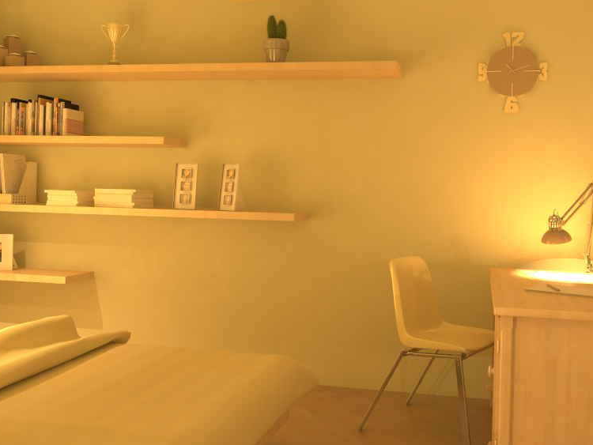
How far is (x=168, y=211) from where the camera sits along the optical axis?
12.8 ft

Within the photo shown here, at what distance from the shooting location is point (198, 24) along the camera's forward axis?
413cm

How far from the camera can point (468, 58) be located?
12.3ft

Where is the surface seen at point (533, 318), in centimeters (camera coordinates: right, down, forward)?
(79, 32, 231)

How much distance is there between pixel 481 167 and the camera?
12.3 ft

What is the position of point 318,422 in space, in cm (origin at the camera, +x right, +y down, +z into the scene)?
(10, 94, 335)

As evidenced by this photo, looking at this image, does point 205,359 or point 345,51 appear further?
point 345,51

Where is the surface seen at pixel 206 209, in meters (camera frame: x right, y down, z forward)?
(-0.53, -0.08, 4.15)

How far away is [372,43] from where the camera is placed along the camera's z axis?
12.7 feet

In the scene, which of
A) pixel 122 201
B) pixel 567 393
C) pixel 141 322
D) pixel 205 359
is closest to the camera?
pixel 567 393

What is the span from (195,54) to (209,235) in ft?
3.53

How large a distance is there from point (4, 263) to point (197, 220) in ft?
3.92

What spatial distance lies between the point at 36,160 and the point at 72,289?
32.7 inches

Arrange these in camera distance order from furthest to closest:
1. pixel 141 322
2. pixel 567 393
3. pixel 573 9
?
pixel 141 322 > pixel 573 9 > pixel 567 393

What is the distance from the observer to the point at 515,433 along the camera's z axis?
7.66 ft

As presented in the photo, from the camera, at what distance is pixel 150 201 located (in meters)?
4.11

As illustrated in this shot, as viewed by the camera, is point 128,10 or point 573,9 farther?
point 128,10

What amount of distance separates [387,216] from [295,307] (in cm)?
75

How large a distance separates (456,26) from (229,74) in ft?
4.19

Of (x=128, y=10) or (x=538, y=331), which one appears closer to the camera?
(x=538, y=331)

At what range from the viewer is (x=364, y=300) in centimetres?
393

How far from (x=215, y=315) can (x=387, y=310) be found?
1.01m

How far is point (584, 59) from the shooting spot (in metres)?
3.59
